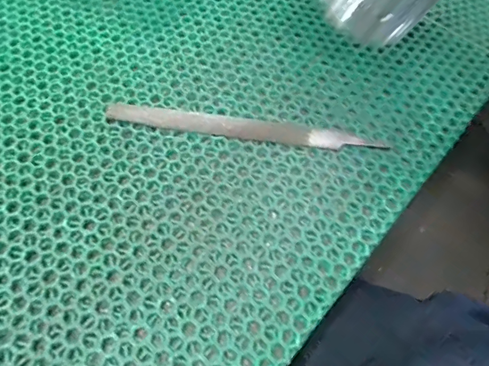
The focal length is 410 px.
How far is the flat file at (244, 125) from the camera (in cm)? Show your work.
Edges: (105, 113), (388, 146)
True size: about 24.4 cm
Size in the image = sqrt((388 - 105)^2 + (146 - 113)^2) = 285 px
Distance from the camera = focal length * true size / size in the image = 410 * 24.4 / 285 = 35.1 cm
